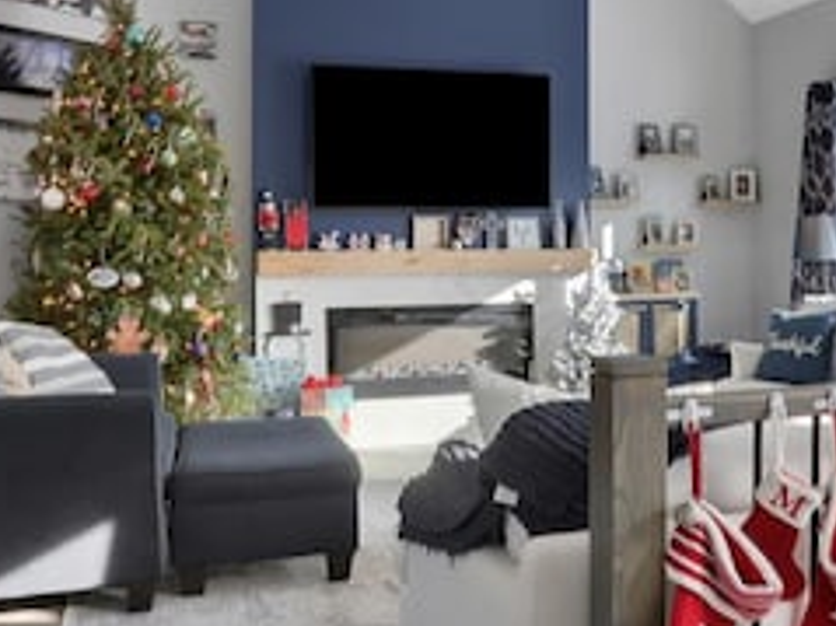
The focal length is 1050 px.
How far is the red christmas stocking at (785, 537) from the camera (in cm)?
164.1
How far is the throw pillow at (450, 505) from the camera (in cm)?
206.4
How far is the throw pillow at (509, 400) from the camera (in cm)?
247.6
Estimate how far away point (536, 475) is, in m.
1.860
